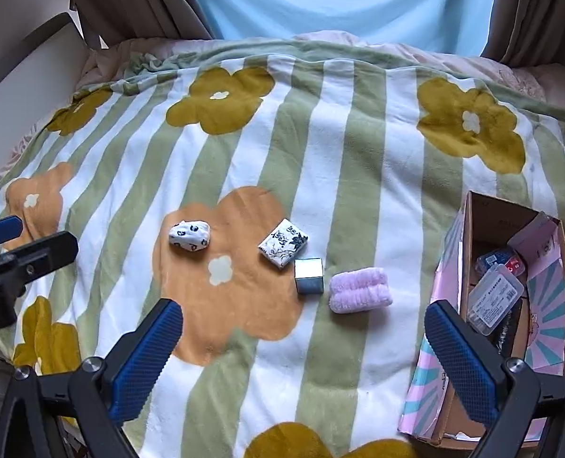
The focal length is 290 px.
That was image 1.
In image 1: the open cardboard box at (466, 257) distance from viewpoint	11.1 inches
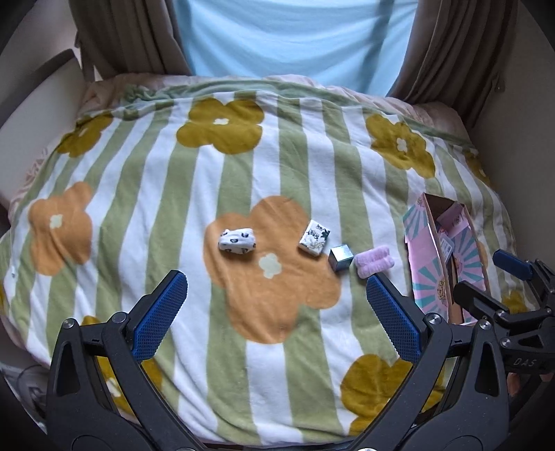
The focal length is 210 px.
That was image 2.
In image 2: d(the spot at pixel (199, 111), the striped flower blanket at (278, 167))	13.5 inches
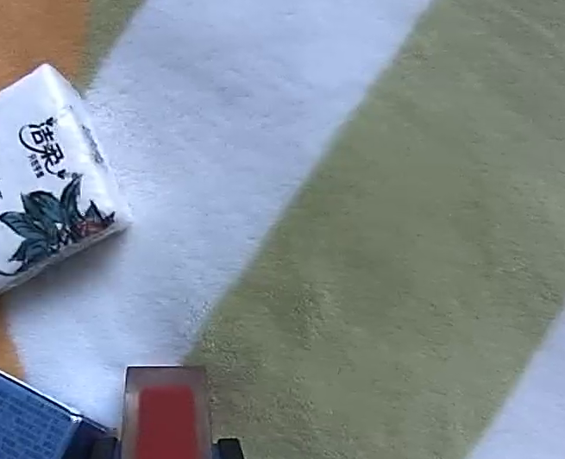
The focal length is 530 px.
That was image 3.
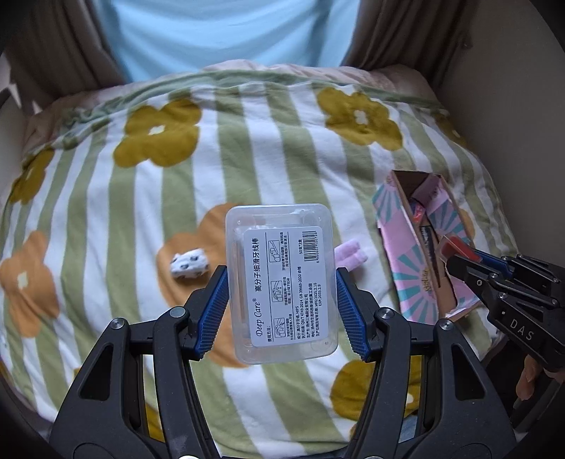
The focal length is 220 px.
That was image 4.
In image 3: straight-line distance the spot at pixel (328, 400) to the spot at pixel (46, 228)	3.1 inches
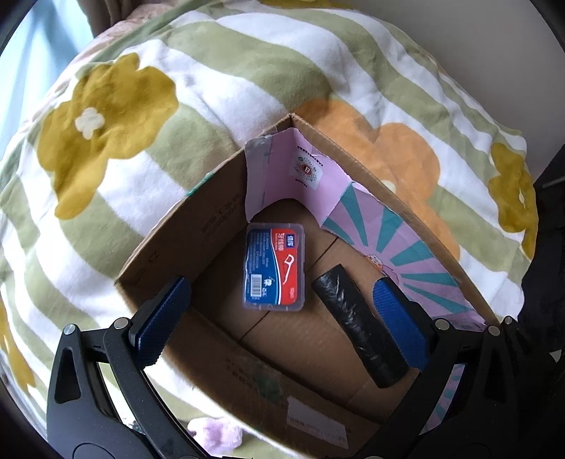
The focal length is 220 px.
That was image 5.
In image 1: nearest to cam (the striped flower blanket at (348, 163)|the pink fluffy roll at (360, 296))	The pink fluffy roll
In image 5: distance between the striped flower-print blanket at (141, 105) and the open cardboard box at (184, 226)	7.8 inches
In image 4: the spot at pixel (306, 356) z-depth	4.0 inches
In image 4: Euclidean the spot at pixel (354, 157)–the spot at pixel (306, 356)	18.4 inches
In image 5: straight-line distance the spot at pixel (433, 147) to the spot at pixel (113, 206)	16.0 inches
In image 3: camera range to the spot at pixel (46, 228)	4.6 inches
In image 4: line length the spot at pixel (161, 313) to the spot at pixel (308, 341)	12.7 inches
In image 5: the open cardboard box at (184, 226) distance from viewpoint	5.3 inches
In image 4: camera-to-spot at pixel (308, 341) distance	4.0 inches
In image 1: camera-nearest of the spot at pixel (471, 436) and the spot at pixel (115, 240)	The spot at pixel (471, 436)
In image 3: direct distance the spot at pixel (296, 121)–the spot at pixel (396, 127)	1.0 inches
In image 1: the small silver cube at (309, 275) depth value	14.9 inches
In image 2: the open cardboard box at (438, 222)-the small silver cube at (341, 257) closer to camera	The small silver cube
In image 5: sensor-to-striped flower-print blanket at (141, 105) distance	8.1 inches
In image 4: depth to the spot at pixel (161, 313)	12.2 inches
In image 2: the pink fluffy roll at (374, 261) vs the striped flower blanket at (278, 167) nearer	The pink fluffy roll
